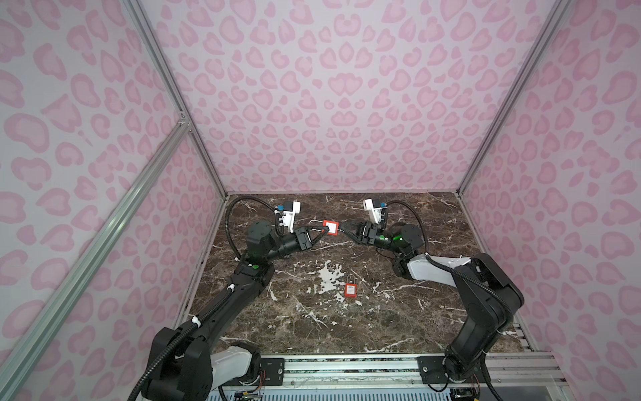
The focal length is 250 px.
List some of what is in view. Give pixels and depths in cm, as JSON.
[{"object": "aluminium diagonal frame bar", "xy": [80, 264], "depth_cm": 54.6}]
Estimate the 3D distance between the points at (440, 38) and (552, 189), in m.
0.585
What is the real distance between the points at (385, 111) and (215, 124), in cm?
66.7
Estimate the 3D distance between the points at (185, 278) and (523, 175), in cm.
131.3
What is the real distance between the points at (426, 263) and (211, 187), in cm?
100.1
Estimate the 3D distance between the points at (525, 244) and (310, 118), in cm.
91.4
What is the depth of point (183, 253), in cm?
96.2
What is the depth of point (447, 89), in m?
0.900
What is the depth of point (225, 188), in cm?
124.5
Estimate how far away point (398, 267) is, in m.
0.713
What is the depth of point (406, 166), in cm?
115.8
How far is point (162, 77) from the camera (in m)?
0.819
